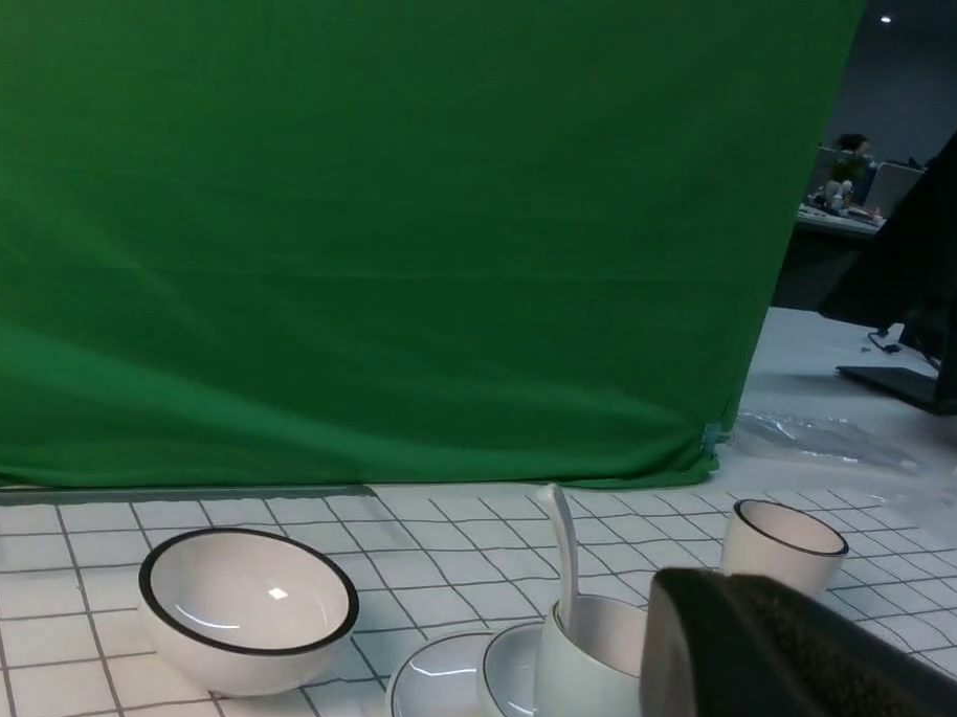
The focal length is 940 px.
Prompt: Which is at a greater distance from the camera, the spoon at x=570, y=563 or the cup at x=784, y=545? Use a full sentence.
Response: In terms of distance to the camera, between the spoon at x=570, y=563 and the cup at x=784, y=545 the larger belongs to the cup.

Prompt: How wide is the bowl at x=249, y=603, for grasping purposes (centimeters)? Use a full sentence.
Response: Side to side, the width of the bowl at x=249, y=603 is about 11 centimetres.

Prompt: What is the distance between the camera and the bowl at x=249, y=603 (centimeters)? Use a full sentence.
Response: The z-distance from the camera to the bowl at x=249, y=603 is 51 centimetres.

